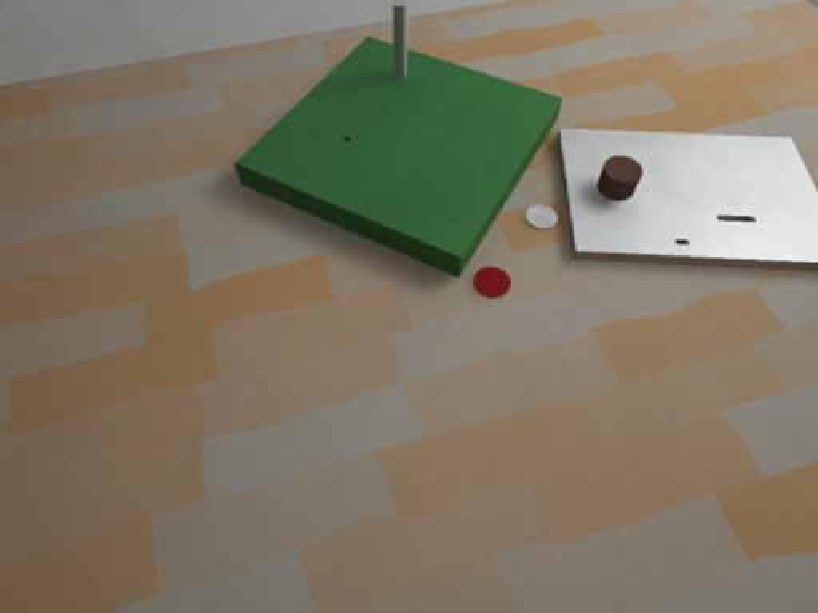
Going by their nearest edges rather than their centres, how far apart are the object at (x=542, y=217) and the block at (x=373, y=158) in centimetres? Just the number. 1.7
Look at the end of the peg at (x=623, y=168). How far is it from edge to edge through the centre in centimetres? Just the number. 2.7
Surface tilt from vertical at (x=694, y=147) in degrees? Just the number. 90
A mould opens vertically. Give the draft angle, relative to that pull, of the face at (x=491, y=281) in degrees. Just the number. 90
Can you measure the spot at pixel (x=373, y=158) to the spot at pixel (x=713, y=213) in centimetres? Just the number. 23.8
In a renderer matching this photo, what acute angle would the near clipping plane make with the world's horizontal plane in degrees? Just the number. 34
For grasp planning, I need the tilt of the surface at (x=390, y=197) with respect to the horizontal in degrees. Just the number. 0
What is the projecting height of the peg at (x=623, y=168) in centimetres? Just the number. 1.8
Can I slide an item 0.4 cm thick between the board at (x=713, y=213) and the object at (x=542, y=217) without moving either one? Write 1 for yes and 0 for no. 1
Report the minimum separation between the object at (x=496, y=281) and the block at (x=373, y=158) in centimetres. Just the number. 0.8
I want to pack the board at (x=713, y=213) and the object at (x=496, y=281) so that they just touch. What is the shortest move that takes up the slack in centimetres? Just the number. 4.6
